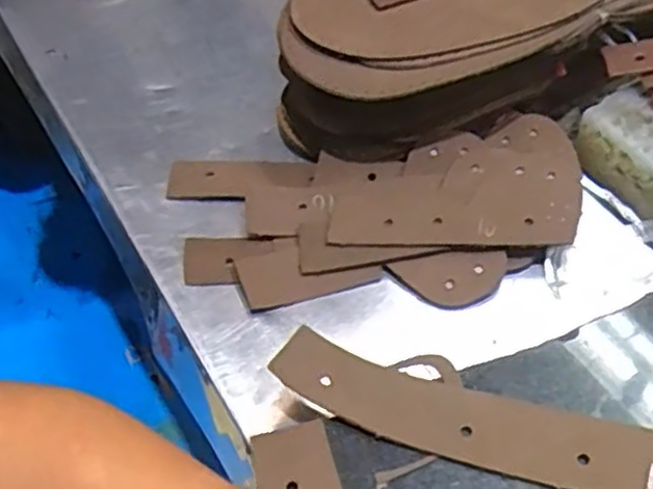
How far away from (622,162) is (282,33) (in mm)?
216

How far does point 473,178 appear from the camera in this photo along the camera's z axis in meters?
0.41

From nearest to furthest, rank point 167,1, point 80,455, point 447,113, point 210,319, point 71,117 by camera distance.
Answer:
point 80,455
point 210,319
point 447,113
point 71,117
point 167,1

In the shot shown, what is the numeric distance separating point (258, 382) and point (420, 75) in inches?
7.34

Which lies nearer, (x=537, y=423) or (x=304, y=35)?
(x=537, y=423)

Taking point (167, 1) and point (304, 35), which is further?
point (167, 1)

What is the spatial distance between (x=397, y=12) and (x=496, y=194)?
0.410ft

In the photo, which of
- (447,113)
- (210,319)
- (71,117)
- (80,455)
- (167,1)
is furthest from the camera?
(167,1)

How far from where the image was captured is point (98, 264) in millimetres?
1439

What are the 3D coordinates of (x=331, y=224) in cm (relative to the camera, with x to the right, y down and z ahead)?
(0.3, -1.1, 41.8)

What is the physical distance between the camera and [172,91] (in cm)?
51.3

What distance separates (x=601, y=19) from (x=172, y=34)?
0.31m

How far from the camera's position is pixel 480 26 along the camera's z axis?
413mm

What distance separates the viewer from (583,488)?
0.29m

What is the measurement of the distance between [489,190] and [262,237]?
133 millimetres

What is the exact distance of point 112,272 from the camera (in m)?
1.42

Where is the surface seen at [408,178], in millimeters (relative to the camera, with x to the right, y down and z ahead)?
(49, -40, 429)

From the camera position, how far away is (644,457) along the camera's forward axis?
0.29 metres

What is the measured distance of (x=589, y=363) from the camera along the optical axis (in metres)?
0.32

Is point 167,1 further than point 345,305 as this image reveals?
Yes

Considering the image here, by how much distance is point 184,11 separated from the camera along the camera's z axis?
0.57 m

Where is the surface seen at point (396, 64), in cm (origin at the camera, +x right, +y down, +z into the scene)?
(4.0, -10.1, 40.3)

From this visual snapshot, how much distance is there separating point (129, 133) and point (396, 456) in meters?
0.29
